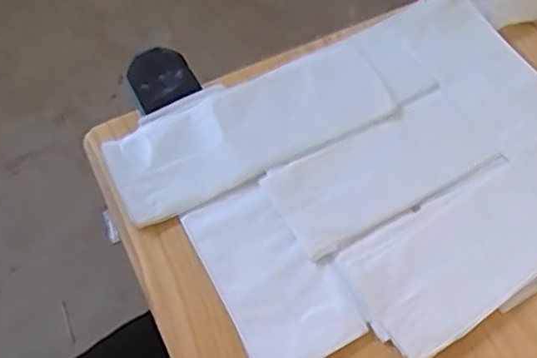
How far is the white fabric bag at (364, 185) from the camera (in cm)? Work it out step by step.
Endpoints: (286, 221), (468, 118)
Actual span ≈ 17.7 cm
Apparent span = √((468 − 286)² + (221 − 118)²) = 209 px
Focal length ≈ 630 px
Depth = focal length × actual span / apparent span = 630 × 17.7 / 209 = 53.4 cm
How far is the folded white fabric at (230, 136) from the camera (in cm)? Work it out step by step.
Endpoints: (118, 192), (373, 68)
Actual span ≈ 24.5 cm
Apparent span = √((373 − 118)² + (192 − 68)²) = 284 px
Depth = focal length × actual span / apparent span = 630 × 24.5 / 284 = 54.3 cm
